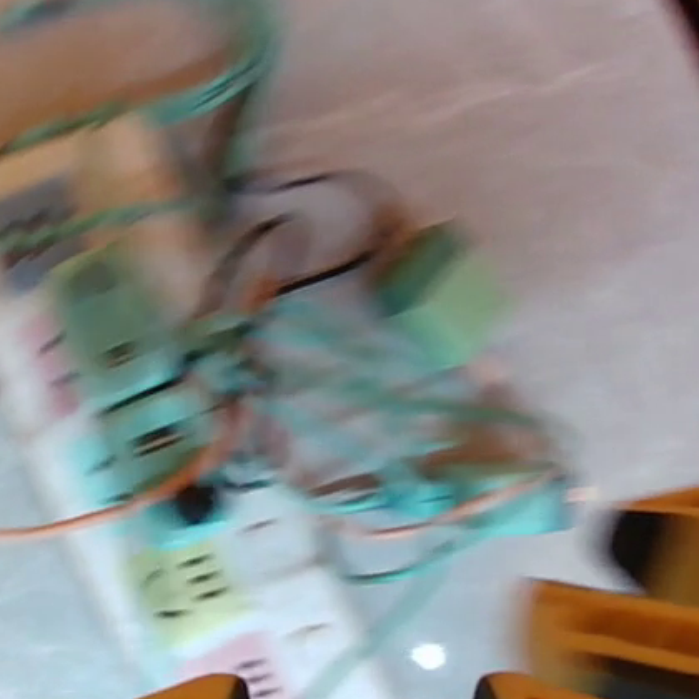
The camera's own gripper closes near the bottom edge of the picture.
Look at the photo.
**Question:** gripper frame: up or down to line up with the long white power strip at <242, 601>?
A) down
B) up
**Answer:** A

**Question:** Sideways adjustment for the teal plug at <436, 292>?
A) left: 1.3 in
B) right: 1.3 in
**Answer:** B

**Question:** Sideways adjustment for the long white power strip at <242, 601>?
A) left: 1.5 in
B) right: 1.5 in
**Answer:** A

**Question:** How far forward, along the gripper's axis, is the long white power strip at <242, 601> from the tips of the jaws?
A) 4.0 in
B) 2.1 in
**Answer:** A

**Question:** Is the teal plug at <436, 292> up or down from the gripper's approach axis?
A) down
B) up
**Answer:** A

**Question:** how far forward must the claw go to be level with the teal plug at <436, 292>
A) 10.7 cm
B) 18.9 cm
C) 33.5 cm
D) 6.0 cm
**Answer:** B

